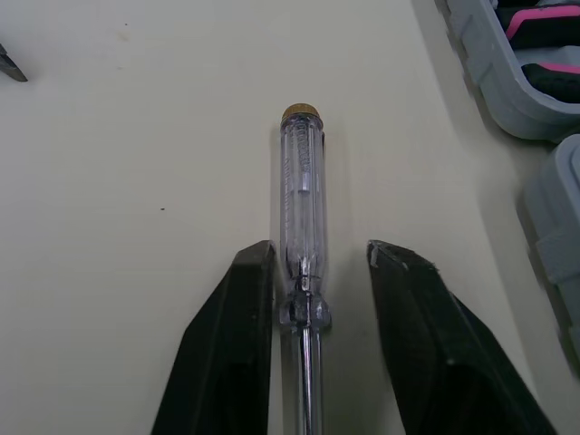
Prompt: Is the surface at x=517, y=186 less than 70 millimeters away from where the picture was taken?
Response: Nope.

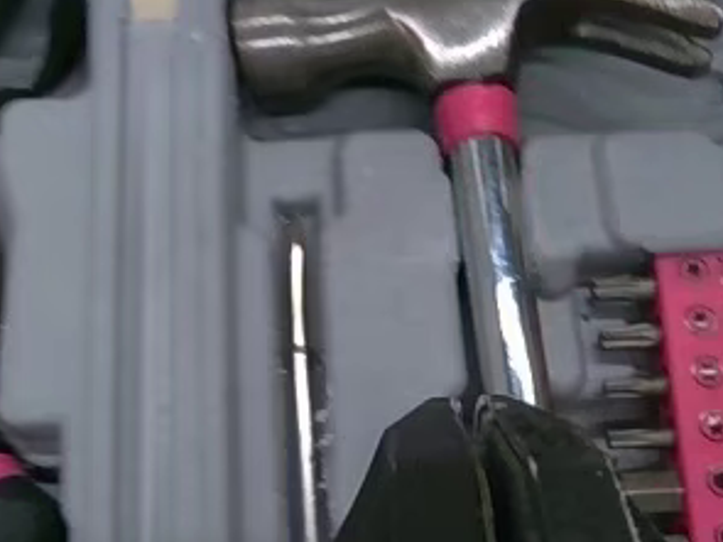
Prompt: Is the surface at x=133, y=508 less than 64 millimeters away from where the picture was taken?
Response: Nope.

